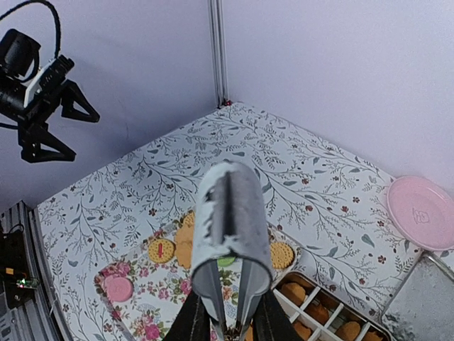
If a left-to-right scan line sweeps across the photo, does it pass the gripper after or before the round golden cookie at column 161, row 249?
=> after
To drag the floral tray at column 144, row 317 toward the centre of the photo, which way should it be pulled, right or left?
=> right
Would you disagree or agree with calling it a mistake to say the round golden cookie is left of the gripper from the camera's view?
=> disagree
